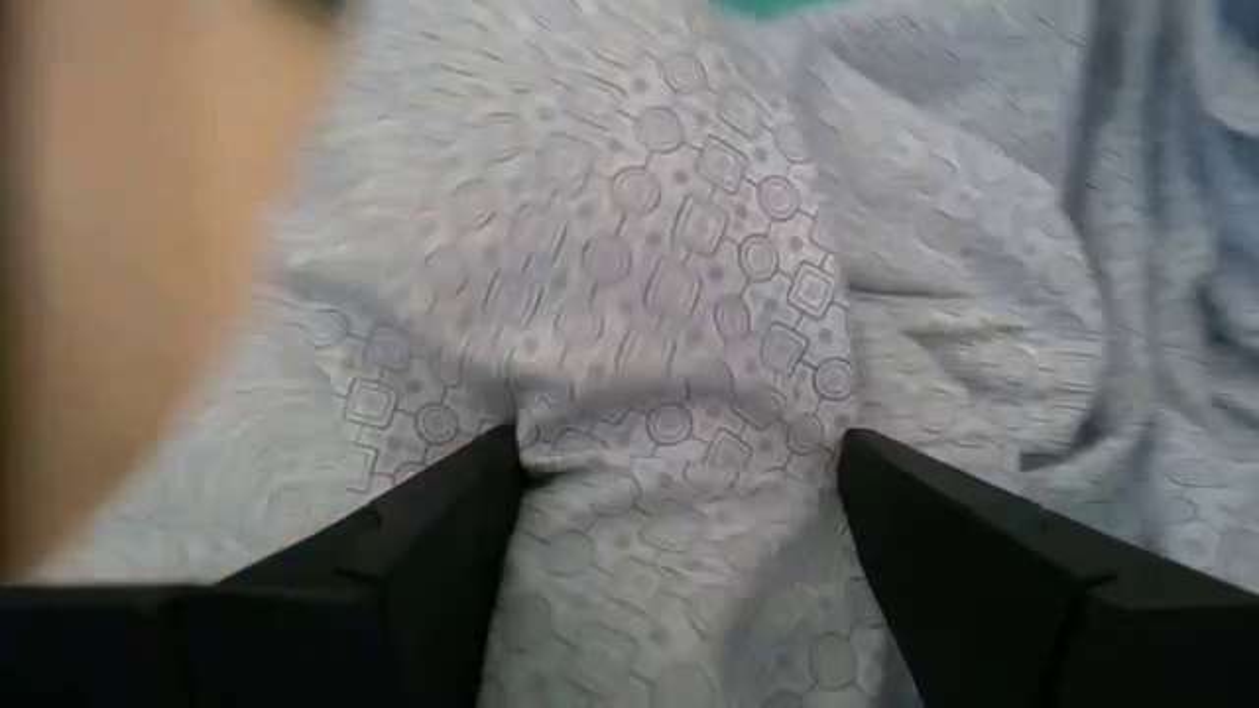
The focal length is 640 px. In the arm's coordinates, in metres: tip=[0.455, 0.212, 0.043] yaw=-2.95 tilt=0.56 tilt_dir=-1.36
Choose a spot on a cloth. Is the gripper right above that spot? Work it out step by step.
Cloth: pixel (679, 421)
Where the gripper would land: (691, 464)
Offset right in the image ≈ -0.003 m
Offset up in the image ≈ 0.007 m
Image right, in the arm's axes = (cos(yaw), sin(yaw)) = (cos(-2.95), sin(-2.95)) = (-0.982, -0.190)
Image up, in the arm's axes = (-sin(yaw), cos(yaw)) = (0.190, -0.982)
Move = offset right × image right + offset up × image up = -0.003 × (-0.982, -0.190) + 0.007 × (0.190, -0.982) = (0.004, -0.006) m
New position = tip + move = (0.455, 0.212) + (0.004, -0.006) = (0.459, 0.206) m
Distance to move = √(0.004² + (-0.006)²) = 0.007 m
Lined up (within 0.02 m)? 0.007 < 0.02, so yes
